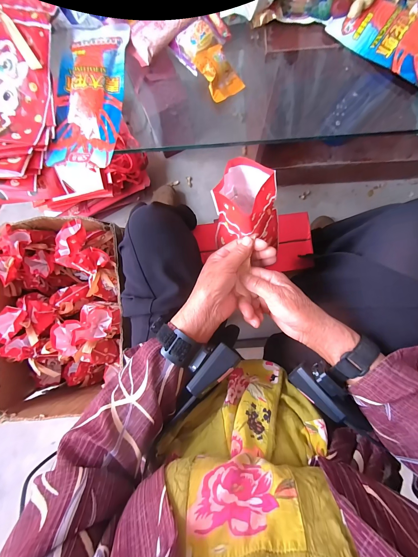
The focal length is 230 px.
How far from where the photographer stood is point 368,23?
29.5 centimetres

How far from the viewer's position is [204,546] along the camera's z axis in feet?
0.551

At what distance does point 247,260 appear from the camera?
0.322 m

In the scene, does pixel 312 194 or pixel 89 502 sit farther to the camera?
pixel 312 194

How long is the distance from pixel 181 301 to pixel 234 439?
0.178 metres

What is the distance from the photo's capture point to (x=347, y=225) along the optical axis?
1.408 feet

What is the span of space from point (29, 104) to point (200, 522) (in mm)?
509

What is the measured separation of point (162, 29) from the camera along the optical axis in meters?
0.304

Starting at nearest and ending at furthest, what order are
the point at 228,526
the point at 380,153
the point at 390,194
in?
the point at 228,526, the point at 380,153, the point at 390,194

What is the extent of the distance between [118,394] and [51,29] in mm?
475

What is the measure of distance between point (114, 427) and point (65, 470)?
52 millimetres

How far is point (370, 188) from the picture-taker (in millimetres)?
744

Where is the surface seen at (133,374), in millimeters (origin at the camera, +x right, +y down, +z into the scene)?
(-90, 114, 277)

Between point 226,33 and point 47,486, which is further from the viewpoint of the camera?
point 226,33

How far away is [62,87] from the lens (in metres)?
0.318

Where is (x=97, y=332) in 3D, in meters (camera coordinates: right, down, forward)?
(-0.225, 0.110, 0.471)

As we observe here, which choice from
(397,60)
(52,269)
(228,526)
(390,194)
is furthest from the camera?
(390,194)

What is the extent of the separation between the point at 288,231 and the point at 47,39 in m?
0.484

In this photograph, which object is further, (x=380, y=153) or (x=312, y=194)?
(x=312, y=194)

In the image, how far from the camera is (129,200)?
2.587 ft

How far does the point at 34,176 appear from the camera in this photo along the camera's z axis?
332 millimetres

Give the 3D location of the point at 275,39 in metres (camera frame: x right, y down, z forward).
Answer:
(0.094, -0.339, 0.332)
